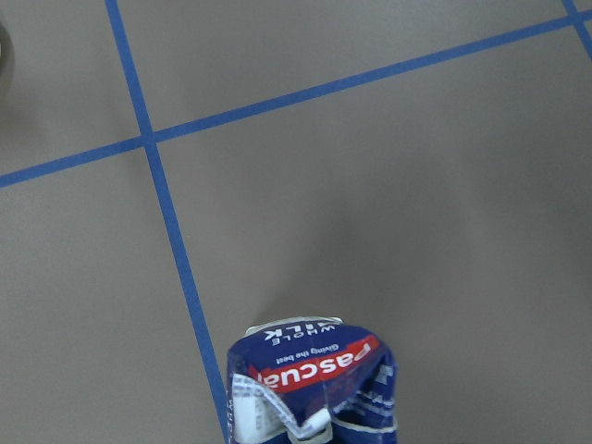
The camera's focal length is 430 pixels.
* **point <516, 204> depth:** 35.9 centimeters
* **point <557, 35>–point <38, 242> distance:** 48.4 centimeters
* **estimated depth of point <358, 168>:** 36.1 centimeters
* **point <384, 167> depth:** 36.2 centimeters
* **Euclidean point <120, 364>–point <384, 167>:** 26.3 centimeters
